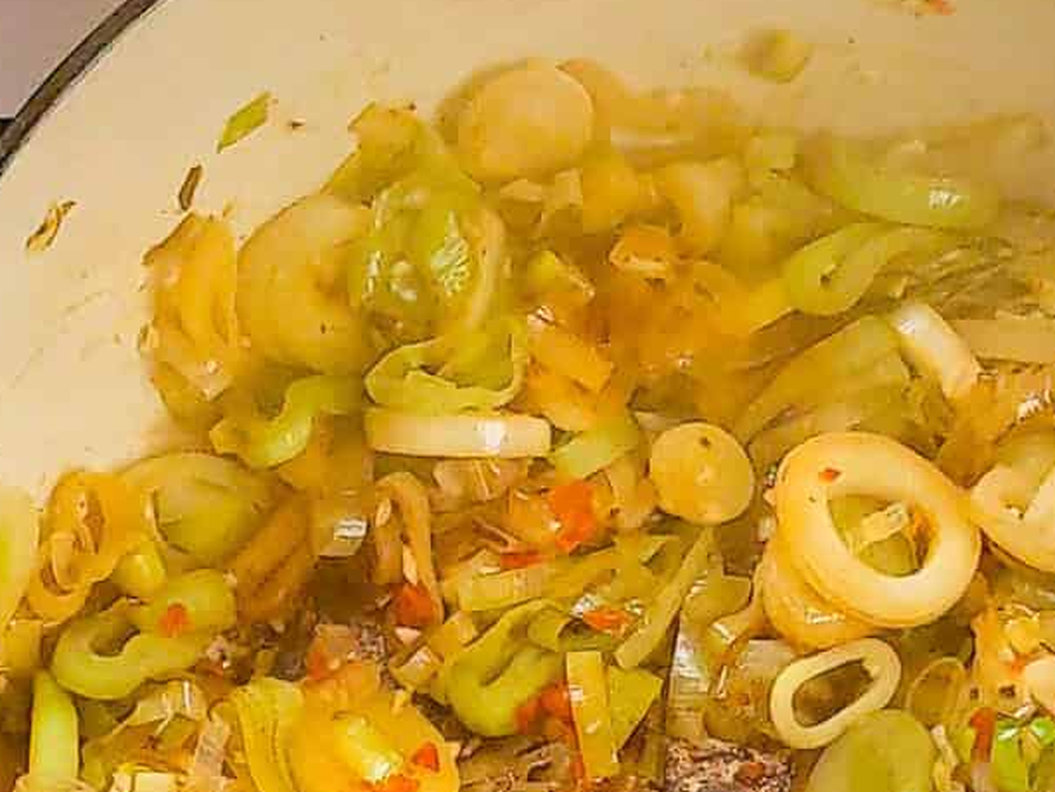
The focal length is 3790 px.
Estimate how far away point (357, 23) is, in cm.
53.6
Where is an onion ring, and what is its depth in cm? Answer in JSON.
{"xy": [881, 483], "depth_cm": 55.0}
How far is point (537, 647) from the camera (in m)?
0.549
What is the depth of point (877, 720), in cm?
54.3
